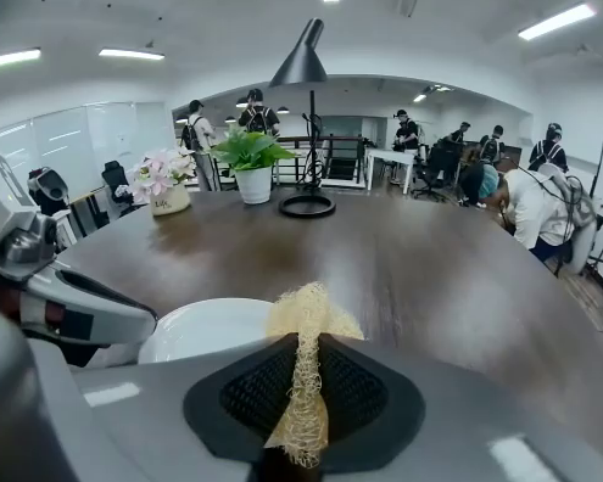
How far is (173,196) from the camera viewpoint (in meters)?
0.47

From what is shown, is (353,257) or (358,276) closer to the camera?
(358,276)

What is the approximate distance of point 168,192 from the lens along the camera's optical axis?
45.8 centimetres

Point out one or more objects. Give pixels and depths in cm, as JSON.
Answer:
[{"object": "plate", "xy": [206, 332], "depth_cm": 14.8}, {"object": "scrubber", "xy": [305, 332], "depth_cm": 10.5}]

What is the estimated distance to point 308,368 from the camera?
99 millimetres

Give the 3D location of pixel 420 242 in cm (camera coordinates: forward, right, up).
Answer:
(28.8, 21.0, -0.2)

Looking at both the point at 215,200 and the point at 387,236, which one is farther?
the point at 215,200

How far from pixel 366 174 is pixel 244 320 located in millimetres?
3876

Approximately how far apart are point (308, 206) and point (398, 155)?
342.0 cm

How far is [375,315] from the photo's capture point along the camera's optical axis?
6.67 inches

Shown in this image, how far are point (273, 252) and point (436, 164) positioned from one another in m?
3.35

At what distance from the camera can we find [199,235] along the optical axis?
1.141ft

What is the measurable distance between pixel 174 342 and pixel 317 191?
1.578 feet

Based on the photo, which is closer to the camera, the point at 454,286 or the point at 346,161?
the point at 454,286

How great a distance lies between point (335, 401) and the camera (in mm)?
81

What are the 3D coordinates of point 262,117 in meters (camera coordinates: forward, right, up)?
(2.116, -0.512, 1.583)

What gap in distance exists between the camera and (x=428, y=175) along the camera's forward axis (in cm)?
259.3

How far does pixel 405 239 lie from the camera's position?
30.2 centimetres
